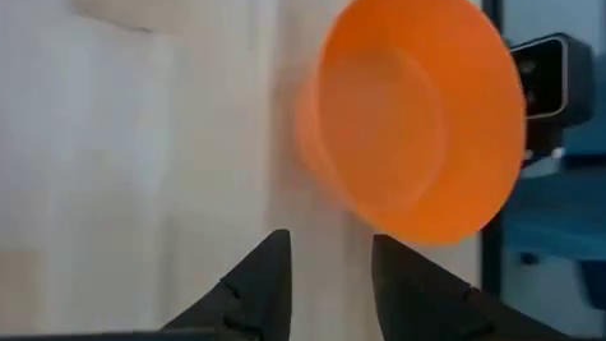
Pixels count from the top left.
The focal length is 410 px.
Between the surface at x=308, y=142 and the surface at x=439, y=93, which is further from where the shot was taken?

surface at x=439, y=93

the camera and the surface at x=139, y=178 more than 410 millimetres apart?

No.

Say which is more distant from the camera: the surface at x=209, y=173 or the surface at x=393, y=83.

surface at x=393, y=83

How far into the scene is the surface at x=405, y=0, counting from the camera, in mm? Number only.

197

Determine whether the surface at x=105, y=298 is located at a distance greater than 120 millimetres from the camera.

Yes.

